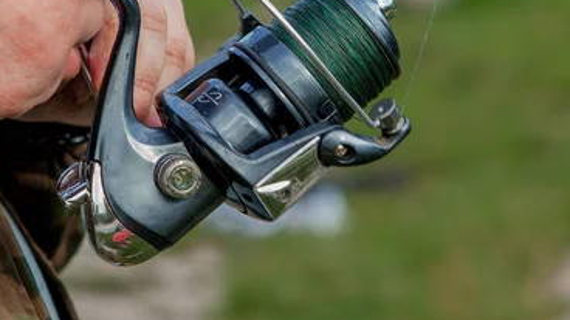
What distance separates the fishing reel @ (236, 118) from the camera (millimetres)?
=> 675 mm
